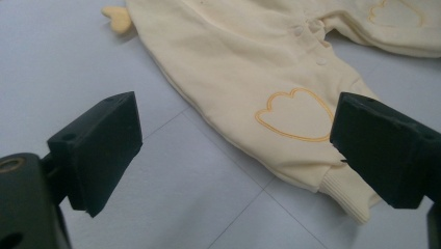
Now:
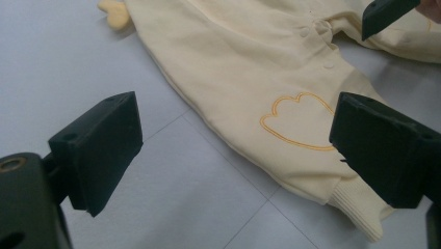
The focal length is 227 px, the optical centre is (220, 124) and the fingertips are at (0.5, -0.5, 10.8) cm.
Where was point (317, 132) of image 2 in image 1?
[309, 124]
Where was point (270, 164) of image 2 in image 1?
[265, 155]
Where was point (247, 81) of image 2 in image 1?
[243, 79]
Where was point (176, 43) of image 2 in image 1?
[176, 45]
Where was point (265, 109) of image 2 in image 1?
[260, 104]
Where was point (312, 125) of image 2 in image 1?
[305, 118]
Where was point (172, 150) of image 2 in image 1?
[172, 145]
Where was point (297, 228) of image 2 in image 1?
[291, 215]
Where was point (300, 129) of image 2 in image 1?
[293, 122]
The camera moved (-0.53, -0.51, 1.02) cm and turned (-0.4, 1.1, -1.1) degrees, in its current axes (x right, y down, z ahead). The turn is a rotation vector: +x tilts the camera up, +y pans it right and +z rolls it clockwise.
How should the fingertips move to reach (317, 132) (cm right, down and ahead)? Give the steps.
In image 1: (309, 124)
Lens distortion: small
Corrected for the turn = (309, 124) rotated by (0.4, -1.1, 1.1) degrees = (304, 124)
Disparity in x = 304 − 317 = -13 px
Pixels from centre = 304 − 220 = 84 px
Depth = (focal length × move right − pixels from centre × move ahead) / disparity = (227 × (-0.53) − 84 × 1.02) / (-13) = (-120.31 − 85.68) / (-13) = -205.99 / (-13) = 15.8 cm
Right of the camera = (x − centre x) × depth / focal length = (317 − 220) × 15.8 / 227 = 6.8 cm
Down from the camera = (y − centre y) × depth / focal length = (132 − 124) × 15.8 / 227 = 0.6 cm
From the fingertips = (right, down, depth) − fingertips = (6.8, 0.6, 15.8) − (0.5, -0.5, 10.8) = (6.3, 1.1, 5.0) cm
Is that point where the fingertips would close? no
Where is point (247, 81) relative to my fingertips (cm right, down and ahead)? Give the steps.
In image 1: (243, 79)
Lens distortion: small
Corrected for the turn = (243, 79) rotated by (0.4, -1.1, 1.1) degrees = (240, 78)
Disparity in x = 240 − 247 = -7 px, too small to triangulate
Estimated depth ≈ 19.6 cm
Right of the camera = (x − centre x) × depth / focal length = (247 − 220) × 19.6 / 227 = 2.3 cm
Down from the camera = (y − centre y) × depth / focal length = (81 − 124) × 19.6 / 227 = -3.7 cm
From the fingertips = (right, down, depth) − fingertips = (2.3, -3.7, 19.6) − (0.5, -0.5, 10.8) = (1.8, -3.2, 8.8) cm
Is that point where the fingertips would close? no
